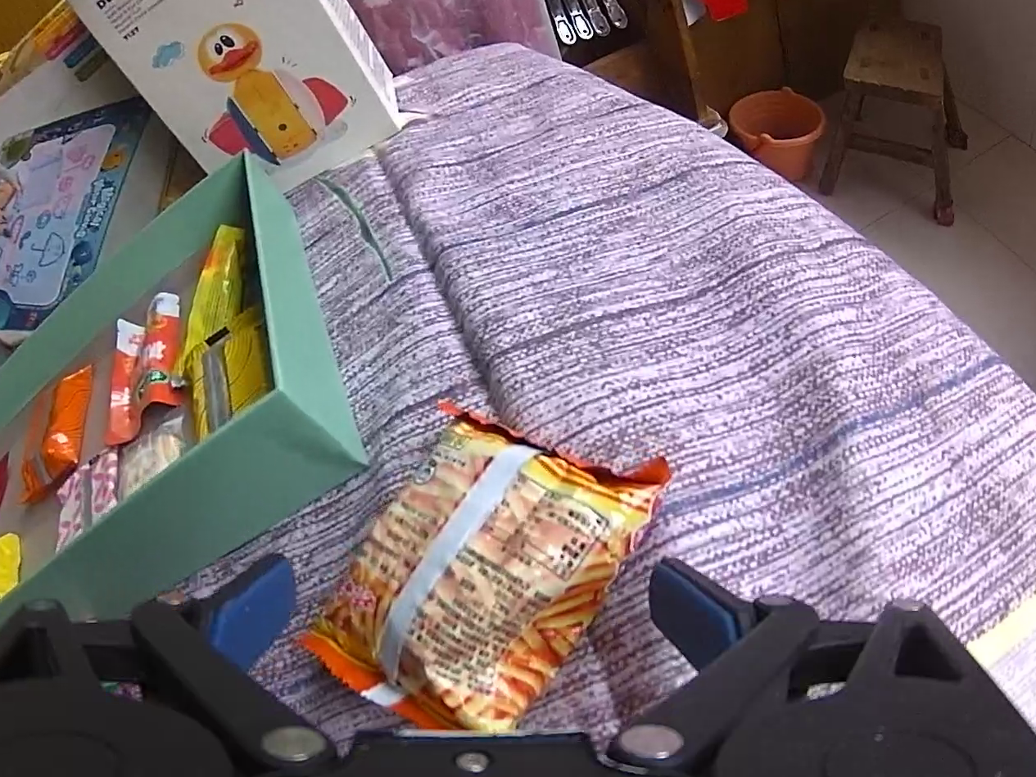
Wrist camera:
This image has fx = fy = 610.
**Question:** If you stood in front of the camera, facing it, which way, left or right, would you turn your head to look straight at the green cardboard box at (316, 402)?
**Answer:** right

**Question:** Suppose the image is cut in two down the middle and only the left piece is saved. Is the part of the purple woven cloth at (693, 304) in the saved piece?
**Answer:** no

